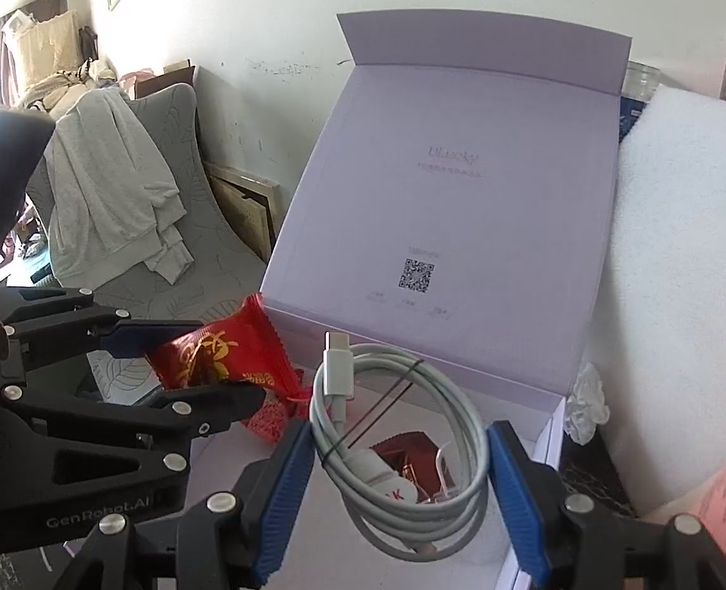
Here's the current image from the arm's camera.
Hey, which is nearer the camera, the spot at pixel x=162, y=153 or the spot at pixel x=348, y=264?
The spot at pixel x=348, y=264.
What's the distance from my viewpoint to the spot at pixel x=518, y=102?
9.6 in.
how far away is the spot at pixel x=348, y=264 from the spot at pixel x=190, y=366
5.7 in.
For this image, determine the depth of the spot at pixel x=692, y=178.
6.0 in.
